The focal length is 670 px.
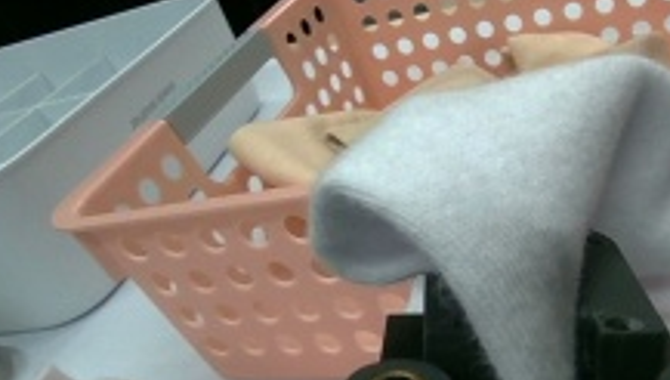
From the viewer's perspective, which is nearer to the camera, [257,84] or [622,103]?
[622,103]

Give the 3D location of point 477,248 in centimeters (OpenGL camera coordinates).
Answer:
(1.7, -0.7, -7.7)

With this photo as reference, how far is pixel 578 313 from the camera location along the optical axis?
78mm

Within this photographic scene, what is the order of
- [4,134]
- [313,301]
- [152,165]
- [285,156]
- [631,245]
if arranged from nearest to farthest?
1. [631,245]
2. [313,301]
3. [152,165]
4. [285,156]
5. [4,134]

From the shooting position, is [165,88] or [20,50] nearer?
[165,88]

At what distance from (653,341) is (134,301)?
29.5 centimetres

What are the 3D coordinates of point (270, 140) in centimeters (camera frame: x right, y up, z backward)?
(-2.4, 1.9, -28.0)

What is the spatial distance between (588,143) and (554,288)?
0.021 meters

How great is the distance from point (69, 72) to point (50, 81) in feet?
0.067

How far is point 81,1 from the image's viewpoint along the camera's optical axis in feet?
5.050

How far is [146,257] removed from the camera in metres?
0.216

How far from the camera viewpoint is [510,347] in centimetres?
7.5

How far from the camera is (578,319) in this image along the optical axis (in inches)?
3.01

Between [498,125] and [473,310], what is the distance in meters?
0.026

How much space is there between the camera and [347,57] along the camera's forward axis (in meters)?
0.368

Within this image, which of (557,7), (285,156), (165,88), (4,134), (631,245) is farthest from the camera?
(4,134)

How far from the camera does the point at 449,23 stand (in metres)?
0.343

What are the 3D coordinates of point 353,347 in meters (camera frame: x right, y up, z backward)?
(0.006, -0.050, -0.212)

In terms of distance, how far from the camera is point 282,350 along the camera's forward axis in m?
0.226

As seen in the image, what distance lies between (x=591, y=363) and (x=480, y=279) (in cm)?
1.6

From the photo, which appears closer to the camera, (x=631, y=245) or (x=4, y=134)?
(x=631, y=245)

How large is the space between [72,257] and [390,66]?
0.182 metres

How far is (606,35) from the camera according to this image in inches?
12.24
